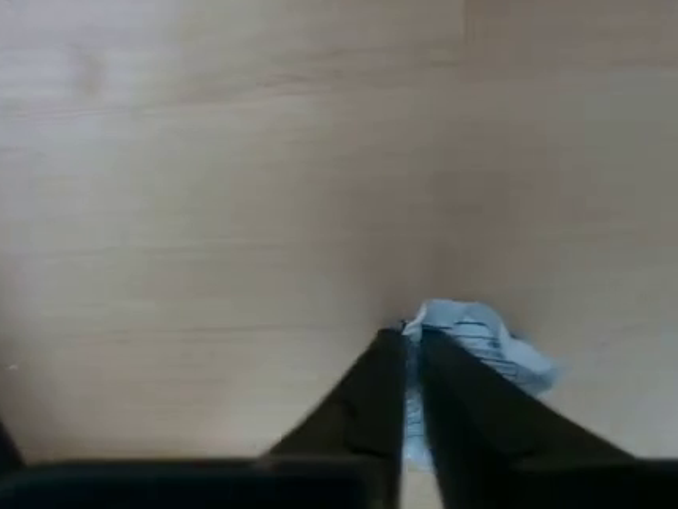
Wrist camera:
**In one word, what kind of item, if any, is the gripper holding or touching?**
Packet

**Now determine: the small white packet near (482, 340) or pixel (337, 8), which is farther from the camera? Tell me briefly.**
Farther: the small white packet near (482, 340)

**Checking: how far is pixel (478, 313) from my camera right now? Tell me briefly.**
Approximately 3.8 inches.

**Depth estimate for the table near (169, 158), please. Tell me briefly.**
3.4 inches or so.

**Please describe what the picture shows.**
The picture shows a blurry view of a dark gripper at a crumpled, pale bluish-white item with dark markings, above a light wooden surface.

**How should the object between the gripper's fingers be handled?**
It should be held with a light grip, as it appears thin and easily crumpled.

